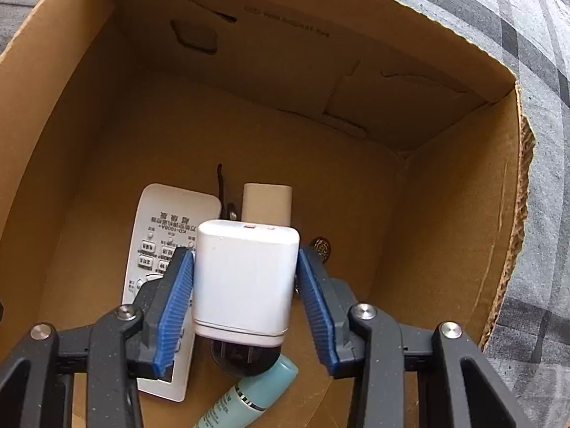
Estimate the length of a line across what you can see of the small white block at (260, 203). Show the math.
Actual size ≈ 2.7 cm
Endpoints: (242, 202), (291, 206)
Size in the image = √((291 - 242)² + (206 - 202)²) = 49 px
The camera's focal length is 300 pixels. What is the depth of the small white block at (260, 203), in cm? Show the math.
Distance from the camera = focal length · actual size / size in the image = 300 · 2.7 / 49 = 16.5 cm
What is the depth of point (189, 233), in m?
0.158
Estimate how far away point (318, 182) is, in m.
0.187
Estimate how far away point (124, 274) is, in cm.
17.6
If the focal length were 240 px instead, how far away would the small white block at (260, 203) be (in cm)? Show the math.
Distance from the camera = focal length · actual size / size in the image = 240 · 2.7 / 49 = 13.2 cm
